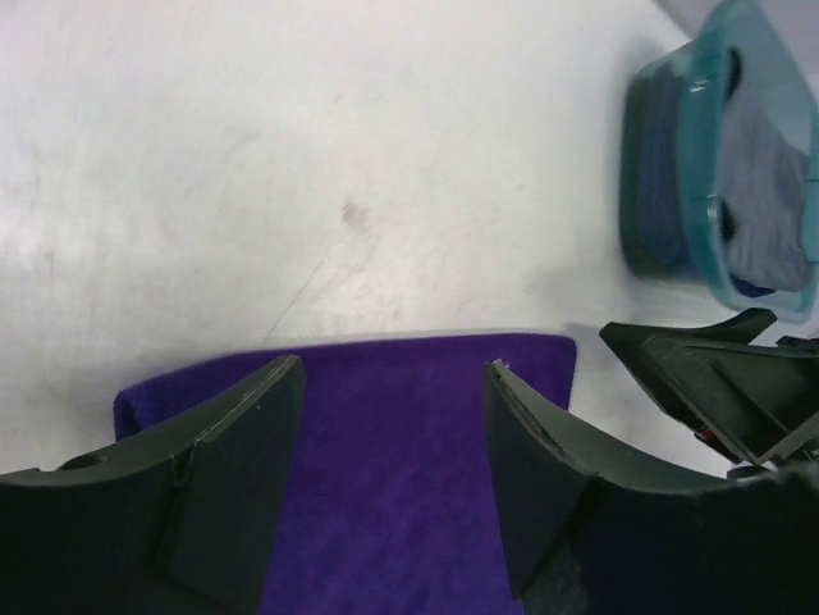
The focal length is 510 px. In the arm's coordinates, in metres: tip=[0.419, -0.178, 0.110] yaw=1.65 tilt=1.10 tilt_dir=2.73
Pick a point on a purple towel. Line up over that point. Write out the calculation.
Purple towel: pixel (388, 524)
Where the gripper would land: (253, 354)
Offset right in the image ≈ 0.075 m
Offset up in the image ≈ -0.092 m
Image right, in the arm's axes = (cos(yaw), sin(yaw)) = (cos(1.65), sin(1.65)) = (-0.079, 0.997)
Image up, in the arm's axes = (-sin(yaw), cos(yaw)) = (-0.997, -0.079)
Move = offset right · image right + offset up · image up = 0.075 · (-0.079, 0.997) + (-0.092) · (-0.997, -0.079) = (0.086, 0.082) m
Target = tip + move = (0.419, -0.178) + (0.086, 0.082) = (0.505, -0.096) m
Distance to move = √(0.086² + 0.082²) = 0.119 m
Lined up before the move (within 0.02 m)? 0.119 ≥ 0.02, so no
